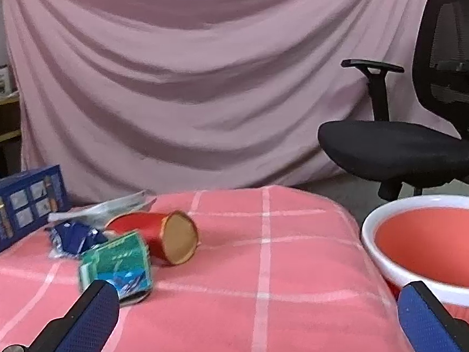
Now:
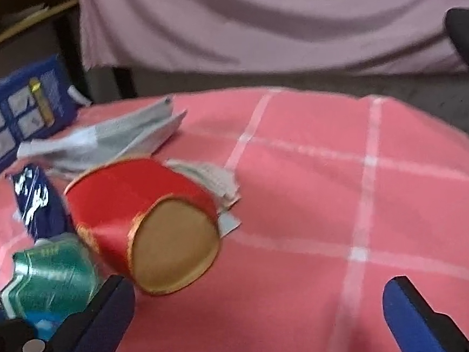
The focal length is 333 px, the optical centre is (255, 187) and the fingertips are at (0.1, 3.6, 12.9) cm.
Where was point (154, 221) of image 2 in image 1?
[170, 223]
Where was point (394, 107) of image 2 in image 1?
[279, 189]
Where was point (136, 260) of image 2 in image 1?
[164, 241]
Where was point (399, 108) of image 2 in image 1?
[283, 189]
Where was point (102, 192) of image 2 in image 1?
[133, 220]
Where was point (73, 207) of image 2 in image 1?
[116, 230]
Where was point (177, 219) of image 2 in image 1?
[179, 223]
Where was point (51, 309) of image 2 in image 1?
[118, 270]
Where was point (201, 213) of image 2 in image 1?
[189, 222]
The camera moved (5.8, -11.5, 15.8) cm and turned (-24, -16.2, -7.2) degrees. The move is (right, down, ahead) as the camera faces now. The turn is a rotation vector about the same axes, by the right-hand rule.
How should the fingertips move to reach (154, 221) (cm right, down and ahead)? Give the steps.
Same point in image 1: (170, 223)
Lens distortion: small
Corrected for the turn = (170, 223) rotated by (24, 16.2, 7.2) degrees = (271, 75)
Parallax in y = 75 - 221 = -146 px
Pixels from centre = 75 - 187 = -112 px
Depth = (focal length * move down - pixels from centre * move ahead) / parallax = (333 * (-11.5) - (-112) * 15.8) / (-146) = (-3829.5 - (-1769.6)) / (-146) = -2059.9 / (-146) = 14.1 cm
Right of the camera ≈ -4.5 cm
Down from the camera ≈ 1.5 cm
From the fingertips = (right, down, depth) - fingertips = (-4.5, 1.5, 14.1) - (0.1, 3.6, 12.9) = (-4.6, -2.1, 1.2) cm
Between the fingers? no
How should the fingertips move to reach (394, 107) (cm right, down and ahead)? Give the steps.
Same point in image 1: (279, 189)
Lens distortion: too large to triangulate
Depth ≈ 28.9 cm
Right of the camera ≈ 13.1 cm
Down from the camera ≈ -7.5 cm
From the fingertips = (right, down, depth) - fingertips = (13.1, -7.5, 28.9) - (0.1, 3.6, 12.9) = (13.0, -11.1, 16.0) cm
Between the fingers? no
